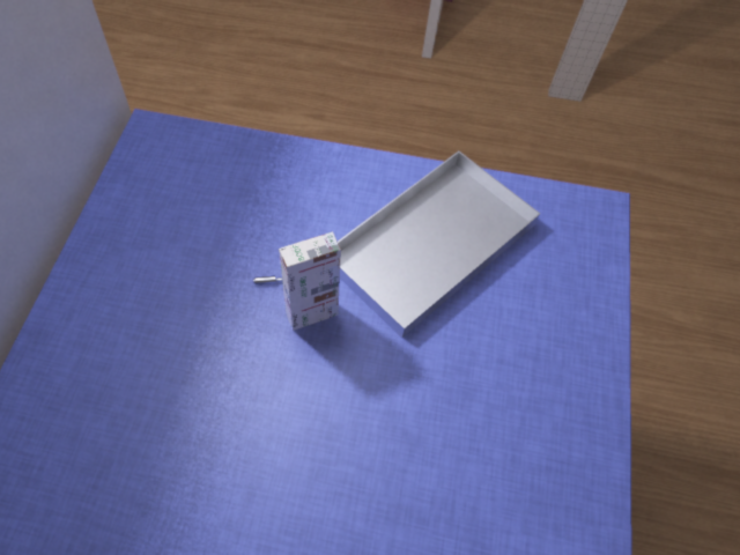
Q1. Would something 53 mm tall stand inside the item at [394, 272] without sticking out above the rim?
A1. no

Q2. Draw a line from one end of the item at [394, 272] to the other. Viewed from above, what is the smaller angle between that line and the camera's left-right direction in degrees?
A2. ~44 degrees

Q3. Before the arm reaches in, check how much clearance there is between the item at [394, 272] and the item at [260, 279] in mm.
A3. ~53 mm

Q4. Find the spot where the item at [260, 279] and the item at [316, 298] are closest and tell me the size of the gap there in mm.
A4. ~44 mm

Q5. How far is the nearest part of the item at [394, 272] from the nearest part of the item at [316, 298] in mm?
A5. ~30 mm

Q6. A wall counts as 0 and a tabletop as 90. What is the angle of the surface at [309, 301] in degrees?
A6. ~0 degrees

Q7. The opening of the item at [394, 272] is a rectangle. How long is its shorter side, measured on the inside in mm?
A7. ~145 mm

